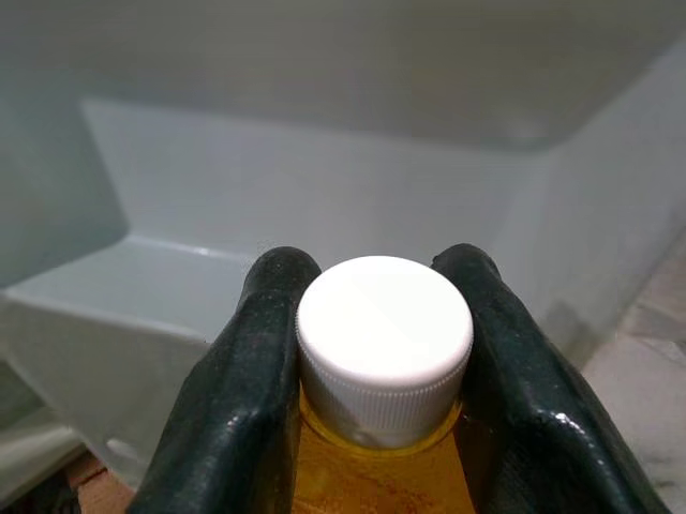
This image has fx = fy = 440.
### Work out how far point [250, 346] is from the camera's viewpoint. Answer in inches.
Approx. 2.4 inches

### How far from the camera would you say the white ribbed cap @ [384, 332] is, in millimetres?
Approx. 65 millimetres

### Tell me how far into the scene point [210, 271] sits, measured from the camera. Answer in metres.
Approx. 0.262 metres

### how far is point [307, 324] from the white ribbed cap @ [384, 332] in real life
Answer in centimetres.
Approx. 1.2 centimetres

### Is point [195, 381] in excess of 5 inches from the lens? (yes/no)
No

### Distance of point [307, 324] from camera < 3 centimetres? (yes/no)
No

